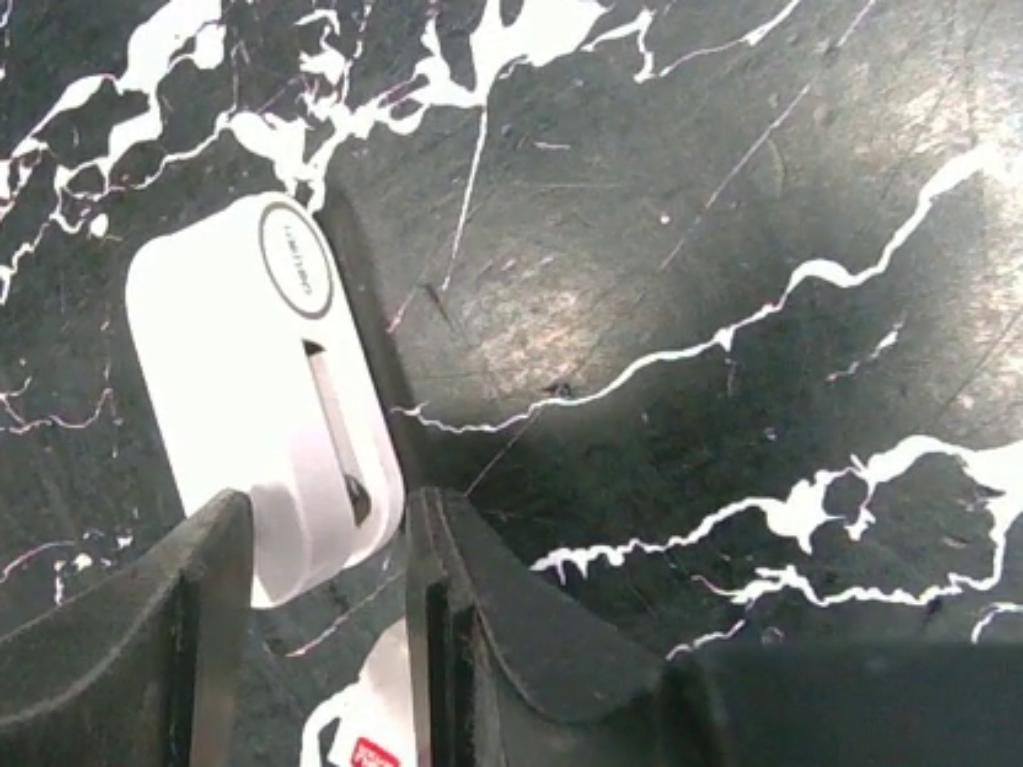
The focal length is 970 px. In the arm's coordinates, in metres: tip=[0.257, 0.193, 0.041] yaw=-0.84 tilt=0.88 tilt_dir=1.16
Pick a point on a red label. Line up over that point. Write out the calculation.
Red label: at (370, 758)
Where the gripper would land: (394, 481)
Offset right in the image ≈ 0.002 m
Offset up in the image ≈ -0.046 m
Image right, in the arm's axes = (cos(yaw), sin(yaw)) = (cos(-0.84), sin(-0.84)) = (0.667, -0.745)
Image up, in the arm's axes = (-sin(yaw), cos(yaw)) = (0.745, 0.667)
Move = offset right × image right + offset up × image up = 0.002 × (0.667, -0.745) + (-0.046) × (0.745, 0.667) = (-0.033, -0.032) m
Target = tip + move = (0.257, 0.193) + (-0.033, -0.032) = (0.224, 0.161) m
Length of the move = √((-0.033)² + (-0.032)²) = 0.046 m
Lined up before moving (within 0.02 m)? 0.046 ≥ 0.02, so no
